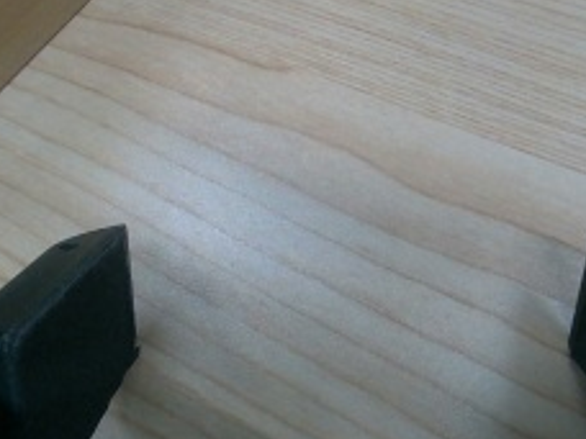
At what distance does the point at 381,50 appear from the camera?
148 mm

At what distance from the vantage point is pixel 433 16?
0.503 feet

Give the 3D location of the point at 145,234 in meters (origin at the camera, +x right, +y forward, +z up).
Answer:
(-0.033, 0.125, -0.004)

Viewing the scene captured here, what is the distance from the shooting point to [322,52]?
14.9 centimetres

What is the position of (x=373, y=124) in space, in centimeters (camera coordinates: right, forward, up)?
(2.0, 13.6, 2.3)

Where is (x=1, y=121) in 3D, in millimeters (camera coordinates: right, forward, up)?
(-74, 142, 25)

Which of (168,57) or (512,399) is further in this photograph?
(168,57)

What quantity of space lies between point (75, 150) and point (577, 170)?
118 millimetres

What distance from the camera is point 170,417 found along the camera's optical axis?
0.10 metres

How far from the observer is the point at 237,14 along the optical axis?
0.16 metres

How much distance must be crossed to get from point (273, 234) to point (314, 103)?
3.8 centimetres

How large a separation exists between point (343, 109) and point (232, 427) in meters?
0.08

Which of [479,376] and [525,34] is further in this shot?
[525,34]

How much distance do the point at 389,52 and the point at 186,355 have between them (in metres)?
0.09

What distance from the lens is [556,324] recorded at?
112 millimetres

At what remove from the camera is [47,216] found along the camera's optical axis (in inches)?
5.06

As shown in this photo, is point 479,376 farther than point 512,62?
No

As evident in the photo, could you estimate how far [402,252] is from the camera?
0.392ft

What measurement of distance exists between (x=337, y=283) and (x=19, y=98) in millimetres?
97

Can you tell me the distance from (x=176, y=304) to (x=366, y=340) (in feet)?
0.13

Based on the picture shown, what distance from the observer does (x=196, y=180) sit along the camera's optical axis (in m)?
0.13
